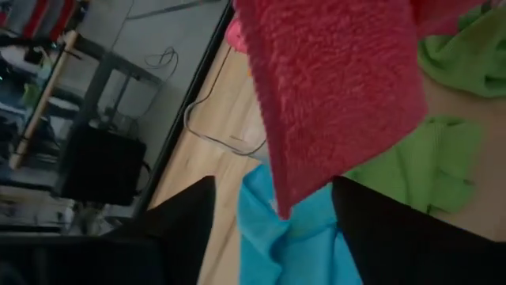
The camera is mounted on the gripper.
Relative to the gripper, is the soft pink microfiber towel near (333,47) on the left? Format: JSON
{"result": false}
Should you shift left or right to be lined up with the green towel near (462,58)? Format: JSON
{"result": "right"}
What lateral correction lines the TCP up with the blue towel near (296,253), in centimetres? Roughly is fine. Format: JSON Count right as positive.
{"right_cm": 4}
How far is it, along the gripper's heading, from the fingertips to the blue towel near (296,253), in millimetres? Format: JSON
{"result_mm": 145}
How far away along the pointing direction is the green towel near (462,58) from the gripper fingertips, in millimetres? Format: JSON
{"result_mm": 153}
